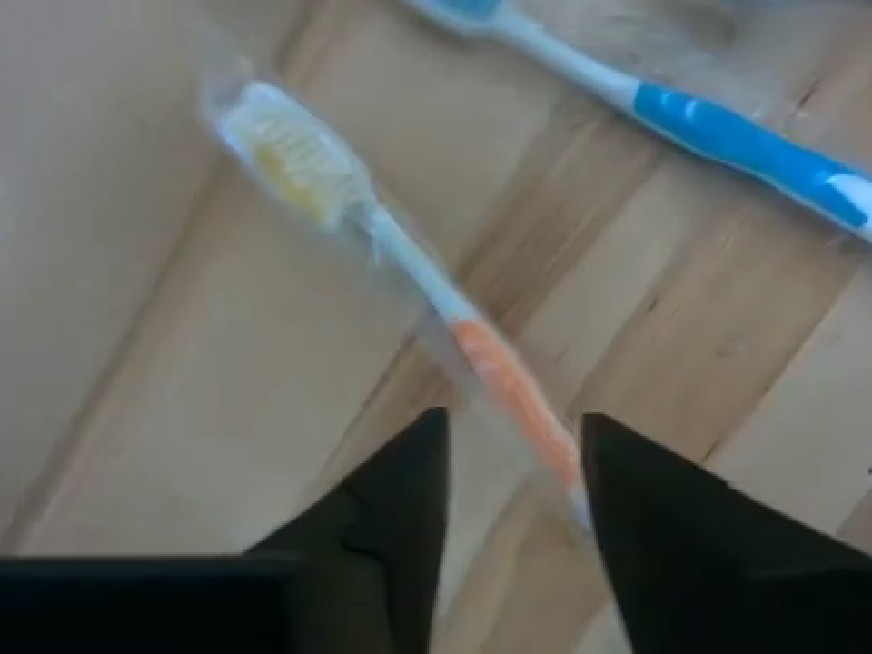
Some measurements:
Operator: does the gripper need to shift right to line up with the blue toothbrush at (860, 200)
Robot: yes
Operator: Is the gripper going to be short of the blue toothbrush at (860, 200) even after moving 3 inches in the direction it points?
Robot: no
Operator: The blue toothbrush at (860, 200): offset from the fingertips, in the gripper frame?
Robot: right: 3.1 inches; up: 1.5 inches; forward: 1.4 inches
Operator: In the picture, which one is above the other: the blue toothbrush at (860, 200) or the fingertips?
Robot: the blue toothbrush at (860, 200)
